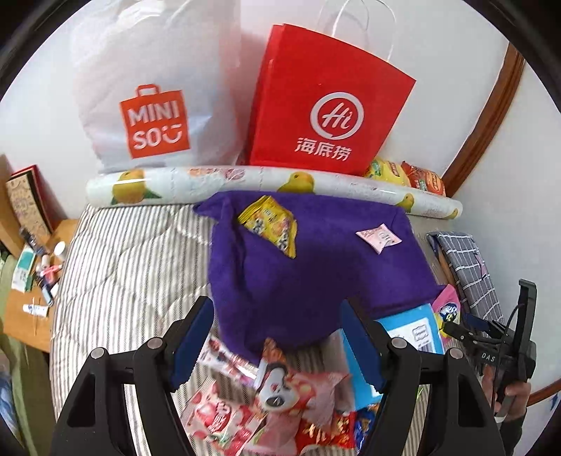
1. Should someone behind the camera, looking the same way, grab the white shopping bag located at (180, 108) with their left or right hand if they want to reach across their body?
right
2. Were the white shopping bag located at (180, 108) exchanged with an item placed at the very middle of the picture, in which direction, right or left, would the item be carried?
left
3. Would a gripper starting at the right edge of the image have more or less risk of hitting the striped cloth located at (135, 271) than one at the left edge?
less
